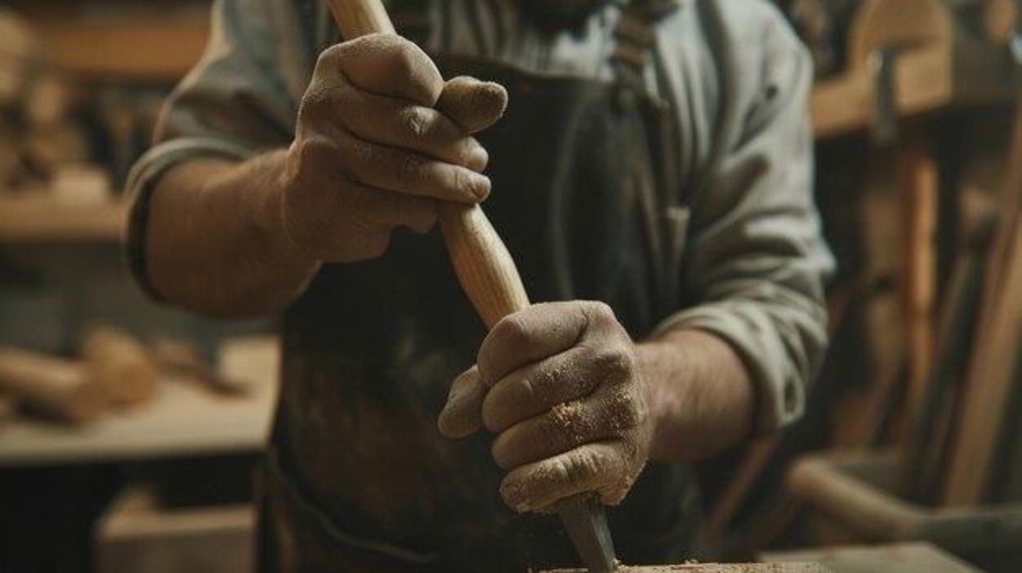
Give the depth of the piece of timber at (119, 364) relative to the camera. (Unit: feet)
5.0 feet, roughly.
